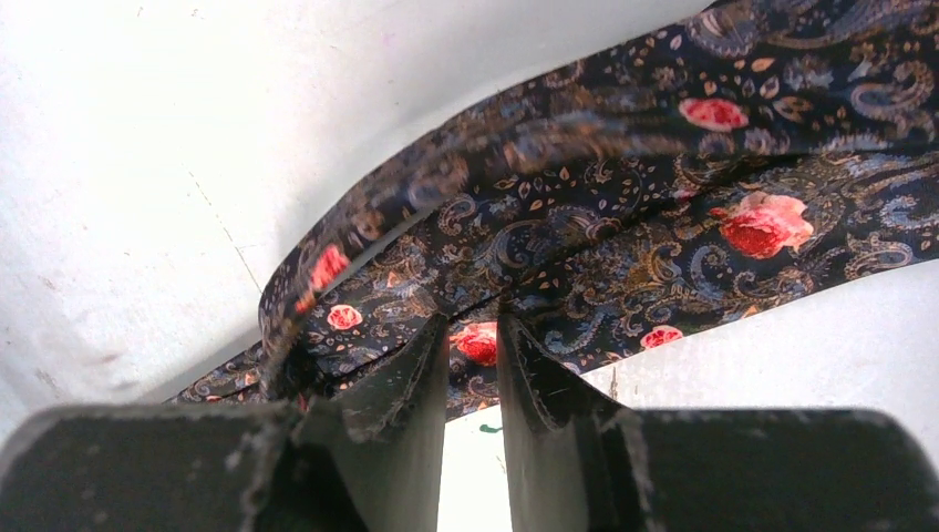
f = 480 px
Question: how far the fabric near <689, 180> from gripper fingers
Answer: 2.9 inches

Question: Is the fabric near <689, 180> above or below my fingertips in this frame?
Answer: above

